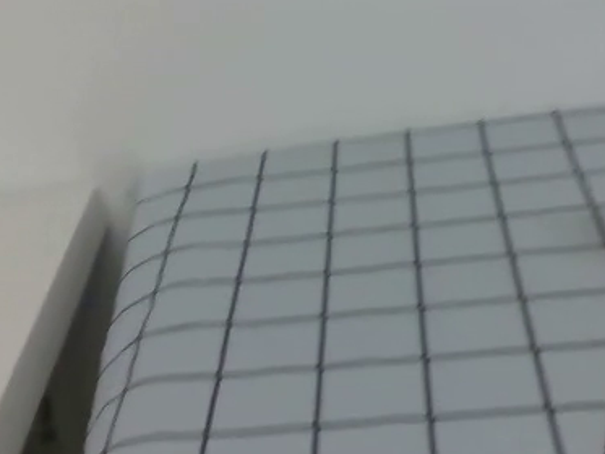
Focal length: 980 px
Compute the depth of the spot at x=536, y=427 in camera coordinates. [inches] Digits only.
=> 15.8
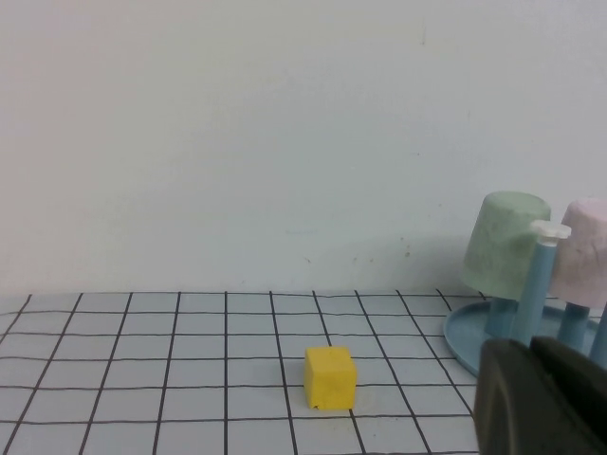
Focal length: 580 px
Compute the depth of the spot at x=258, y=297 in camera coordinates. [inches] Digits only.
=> 24.7
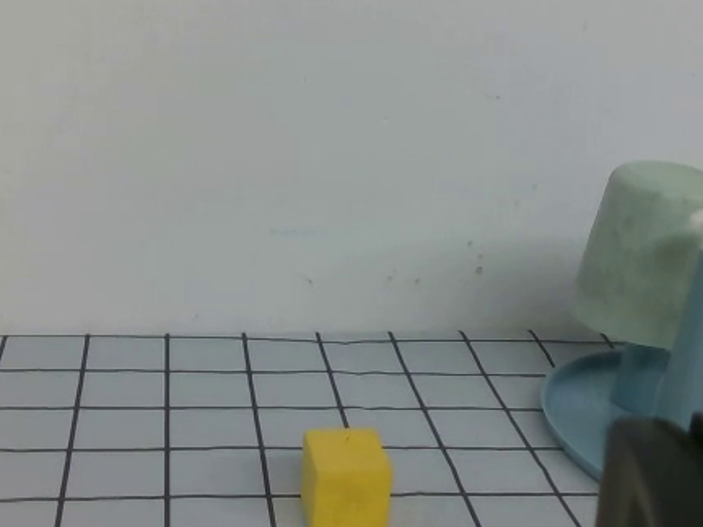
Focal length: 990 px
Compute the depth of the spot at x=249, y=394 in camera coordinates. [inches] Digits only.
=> 22.4
